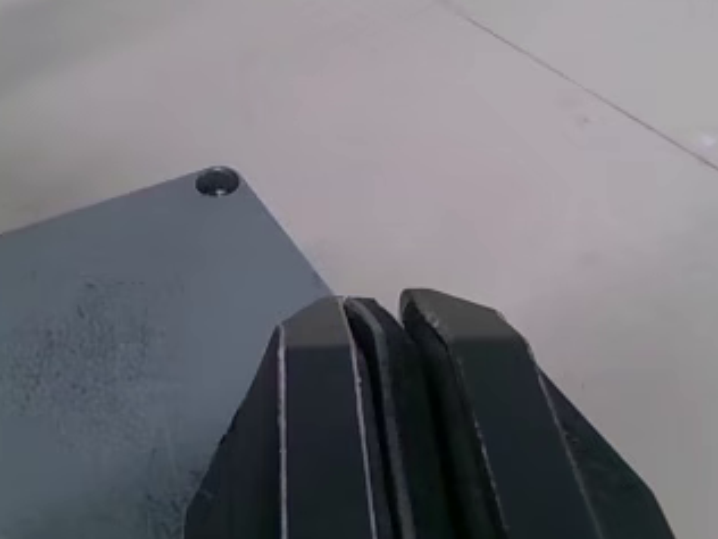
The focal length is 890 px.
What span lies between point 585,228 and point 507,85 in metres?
0.071

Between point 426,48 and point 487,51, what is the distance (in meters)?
0.020

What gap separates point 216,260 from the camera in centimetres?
12.9

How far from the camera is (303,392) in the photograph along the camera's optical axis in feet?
0.268

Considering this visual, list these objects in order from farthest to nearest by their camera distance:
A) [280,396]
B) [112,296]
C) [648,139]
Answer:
1. [648,139]
2. [112,296]
3. [280,396]

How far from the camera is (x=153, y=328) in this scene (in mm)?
119

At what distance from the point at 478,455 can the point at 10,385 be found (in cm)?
6.9

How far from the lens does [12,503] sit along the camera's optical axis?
99 mm

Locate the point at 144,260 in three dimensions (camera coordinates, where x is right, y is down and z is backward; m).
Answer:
(-0.031, -0.001, -0.128)

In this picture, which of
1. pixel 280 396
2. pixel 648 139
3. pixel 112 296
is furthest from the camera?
pixel 648 139

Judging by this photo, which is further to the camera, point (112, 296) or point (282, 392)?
point (112, 296)

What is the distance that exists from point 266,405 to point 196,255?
0.165 feet

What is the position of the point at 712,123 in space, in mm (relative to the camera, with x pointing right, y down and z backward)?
(106, -43, -278)

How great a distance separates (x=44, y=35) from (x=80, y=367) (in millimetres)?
206

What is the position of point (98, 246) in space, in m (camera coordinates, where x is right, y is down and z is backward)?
(-0.038, -0.003, -0.130)

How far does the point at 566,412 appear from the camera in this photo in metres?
0.073

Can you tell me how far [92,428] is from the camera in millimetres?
107

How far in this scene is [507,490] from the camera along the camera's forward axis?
2.50 inches

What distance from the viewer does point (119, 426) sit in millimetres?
107

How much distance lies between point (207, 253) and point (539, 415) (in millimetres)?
70

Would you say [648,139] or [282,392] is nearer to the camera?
[282,392]

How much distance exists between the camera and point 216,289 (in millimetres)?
124
